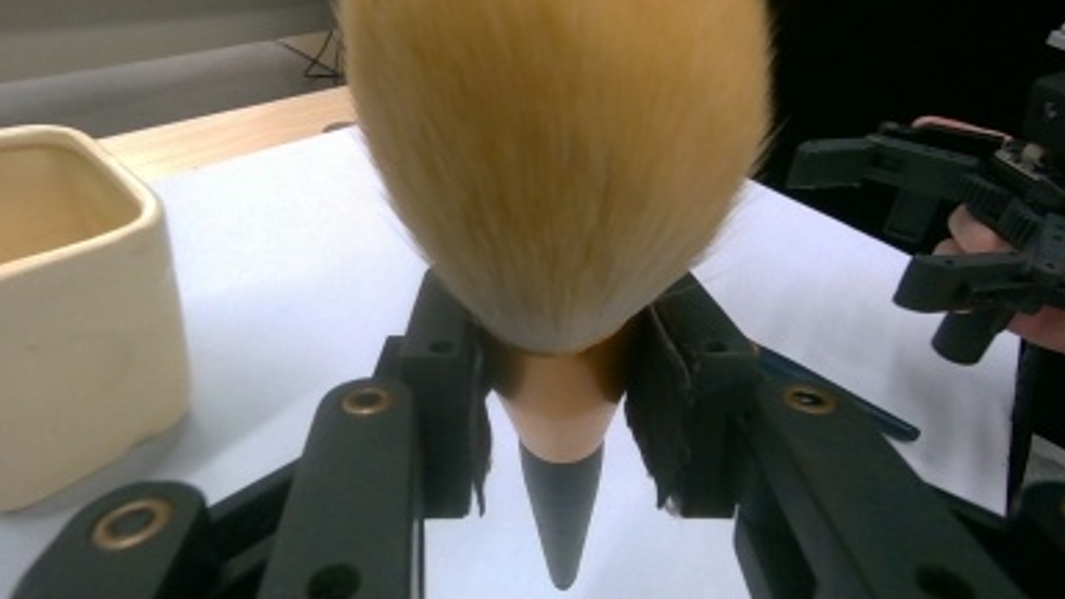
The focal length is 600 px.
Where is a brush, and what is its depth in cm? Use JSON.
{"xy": [558, 59], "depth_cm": 5.1}
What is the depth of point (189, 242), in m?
0.352
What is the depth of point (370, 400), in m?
0.073
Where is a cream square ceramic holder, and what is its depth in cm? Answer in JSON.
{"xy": [48, 381], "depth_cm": 19.4}
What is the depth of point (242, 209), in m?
0.387
